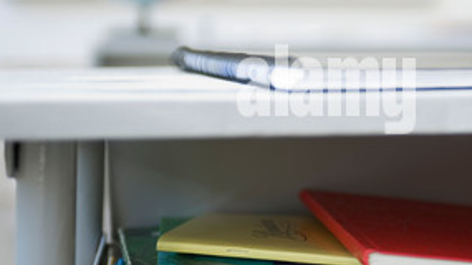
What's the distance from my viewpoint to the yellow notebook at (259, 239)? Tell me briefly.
The distance from the camera to the yellow notebook at (259, 239) is 93.6 centimetres.
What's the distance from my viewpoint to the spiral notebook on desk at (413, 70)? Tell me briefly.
The distance from the camera to the spiral notebook on desk at (413, 70) is 78.3 centimetres.
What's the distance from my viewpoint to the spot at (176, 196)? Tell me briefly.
The distance from the camera to the spot at (176, 196) is 109.3 centimetres.
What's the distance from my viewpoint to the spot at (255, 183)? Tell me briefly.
The distance from the camera to the spot at (255, 183) is 109.2 centimetres.
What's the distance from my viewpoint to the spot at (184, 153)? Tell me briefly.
The distance from the camera to the spot at (184, 153) is 108.3 centimetres.
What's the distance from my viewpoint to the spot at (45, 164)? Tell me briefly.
The distance from the camera to the spot at (45, 164) is 83.9 centimetres.
